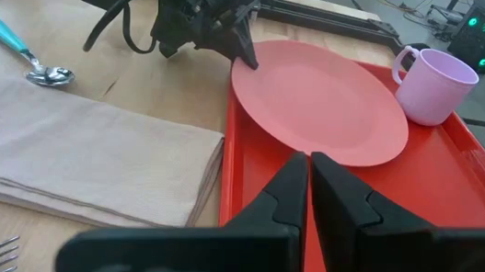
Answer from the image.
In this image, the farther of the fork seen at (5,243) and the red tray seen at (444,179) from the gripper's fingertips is the red tray.
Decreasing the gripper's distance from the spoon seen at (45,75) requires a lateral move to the left.
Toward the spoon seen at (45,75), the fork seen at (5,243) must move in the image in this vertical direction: up.
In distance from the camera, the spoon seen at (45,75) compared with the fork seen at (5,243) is farther.
